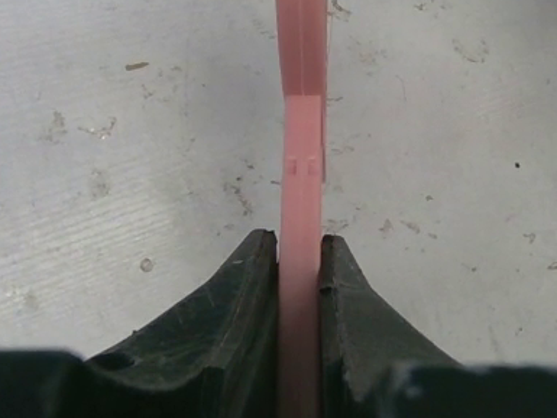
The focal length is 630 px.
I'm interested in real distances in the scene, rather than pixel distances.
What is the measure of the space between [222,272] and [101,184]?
0.786 ft

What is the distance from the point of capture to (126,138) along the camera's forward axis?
344mm

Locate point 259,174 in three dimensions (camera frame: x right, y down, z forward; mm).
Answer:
(-10, -20, 355)

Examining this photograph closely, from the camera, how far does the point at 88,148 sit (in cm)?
34.0

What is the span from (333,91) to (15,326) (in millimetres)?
212

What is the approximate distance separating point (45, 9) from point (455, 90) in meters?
0.245

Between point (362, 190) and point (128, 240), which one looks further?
point (362, 190)

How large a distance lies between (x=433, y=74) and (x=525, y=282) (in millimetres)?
141

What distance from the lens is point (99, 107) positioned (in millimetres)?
344

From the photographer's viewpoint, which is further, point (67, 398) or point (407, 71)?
point (407, 71)

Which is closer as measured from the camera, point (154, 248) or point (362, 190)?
point (154, 248)

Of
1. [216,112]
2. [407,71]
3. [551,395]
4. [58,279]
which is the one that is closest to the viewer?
[551,395]

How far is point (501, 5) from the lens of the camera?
401 millimetres

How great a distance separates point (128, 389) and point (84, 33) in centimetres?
33.8

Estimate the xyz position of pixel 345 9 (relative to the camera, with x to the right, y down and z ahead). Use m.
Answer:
(0.041, -0.123, 0.379)

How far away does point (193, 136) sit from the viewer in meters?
0.351

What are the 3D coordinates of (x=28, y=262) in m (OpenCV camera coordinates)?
(-0.126, 0.027, 0.327)

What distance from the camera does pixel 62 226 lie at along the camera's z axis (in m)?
0.332

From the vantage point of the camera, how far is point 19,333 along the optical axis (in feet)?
1.056

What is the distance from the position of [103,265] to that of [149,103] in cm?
9.1

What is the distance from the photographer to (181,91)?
0.353 m

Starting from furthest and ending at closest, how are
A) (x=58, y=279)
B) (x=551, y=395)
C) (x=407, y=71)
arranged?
(x=407, y=71), (x=58, y=279), (x=551, y=395)

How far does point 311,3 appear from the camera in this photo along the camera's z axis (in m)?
0.120
